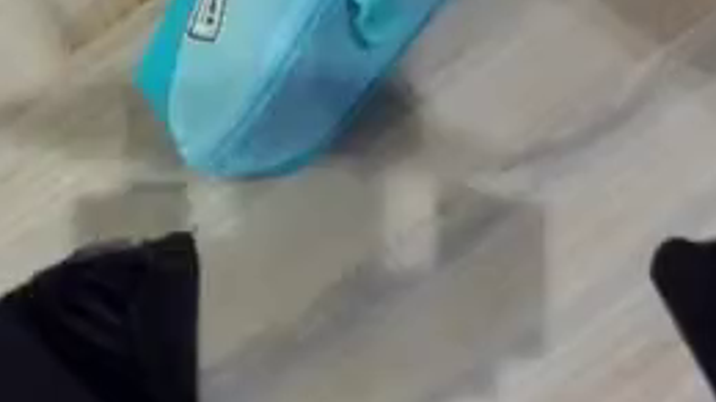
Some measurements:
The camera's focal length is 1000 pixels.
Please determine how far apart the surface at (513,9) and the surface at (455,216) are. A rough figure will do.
0.09 meters
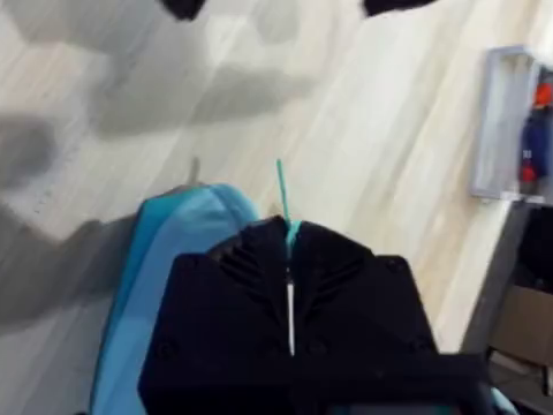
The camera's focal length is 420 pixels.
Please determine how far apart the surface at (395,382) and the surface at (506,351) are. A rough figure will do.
3.18 meters
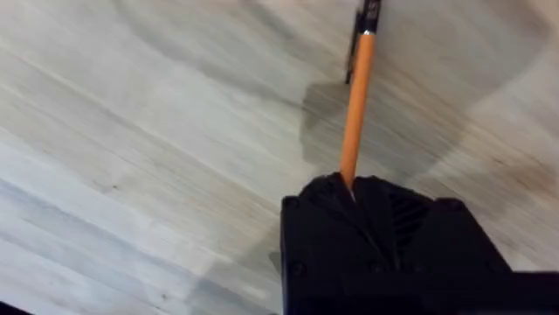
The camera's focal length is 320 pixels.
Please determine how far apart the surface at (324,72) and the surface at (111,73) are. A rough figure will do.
0.16 meters
